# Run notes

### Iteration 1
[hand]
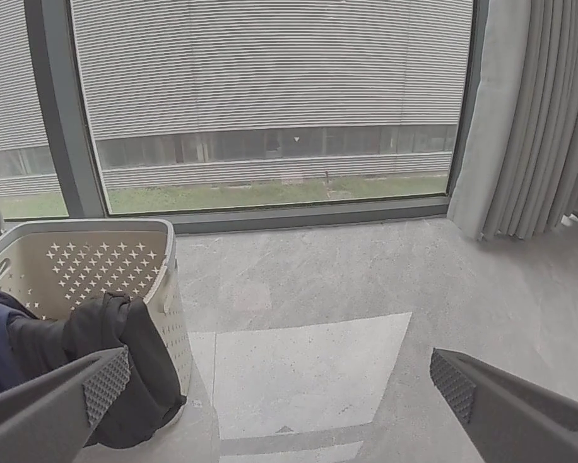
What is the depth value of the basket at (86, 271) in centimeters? 64.1 cm

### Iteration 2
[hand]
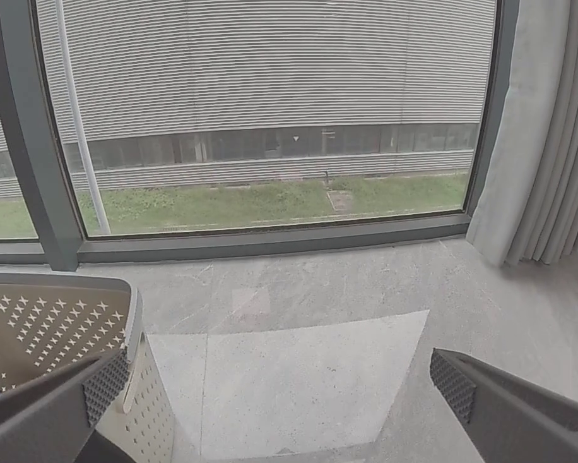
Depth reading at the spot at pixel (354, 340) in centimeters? 79.4 cm
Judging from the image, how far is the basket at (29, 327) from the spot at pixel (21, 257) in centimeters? 67.3 cm
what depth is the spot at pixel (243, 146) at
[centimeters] 96.5 cm
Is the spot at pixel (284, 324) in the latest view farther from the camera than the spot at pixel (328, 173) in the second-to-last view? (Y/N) N
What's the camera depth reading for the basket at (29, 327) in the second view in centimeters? 49.5 cm

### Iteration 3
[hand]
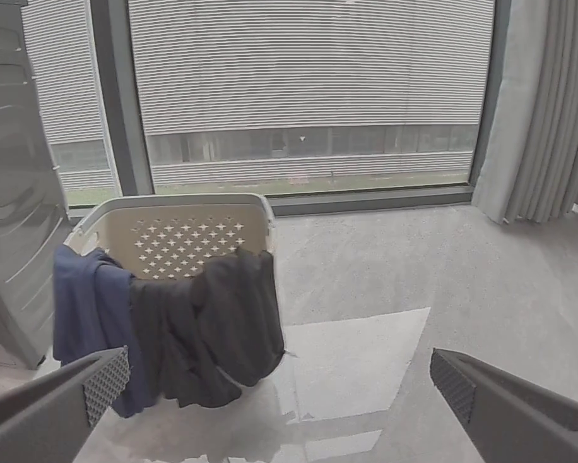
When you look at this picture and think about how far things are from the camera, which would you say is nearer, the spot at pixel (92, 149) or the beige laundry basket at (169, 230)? The beige laundry basket at (169, 230)
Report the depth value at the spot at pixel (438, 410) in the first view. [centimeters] 62.9 cm
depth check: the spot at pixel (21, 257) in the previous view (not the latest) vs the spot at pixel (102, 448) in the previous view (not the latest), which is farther The spot at pixel (21, 257) in the previous view (not the latest)

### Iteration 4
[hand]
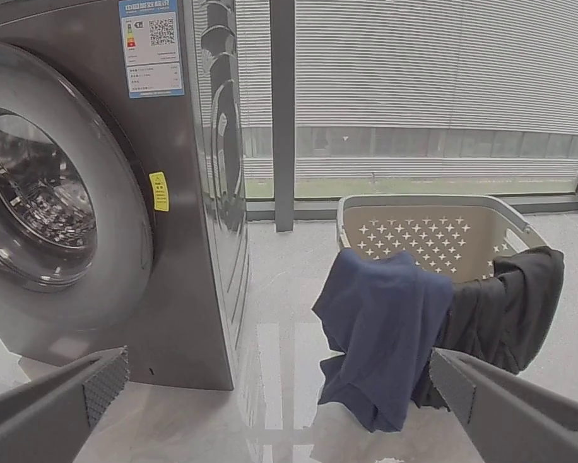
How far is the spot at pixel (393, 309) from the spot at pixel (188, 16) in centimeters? 44.7 cm
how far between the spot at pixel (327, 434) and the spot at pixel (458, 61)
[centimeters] 121.5 cm
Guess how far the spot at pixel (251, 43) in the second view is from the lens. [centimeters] 80.4 cm
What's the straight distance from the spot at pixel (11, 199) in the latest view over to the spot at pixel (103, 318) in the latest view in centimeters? 30.1 cm
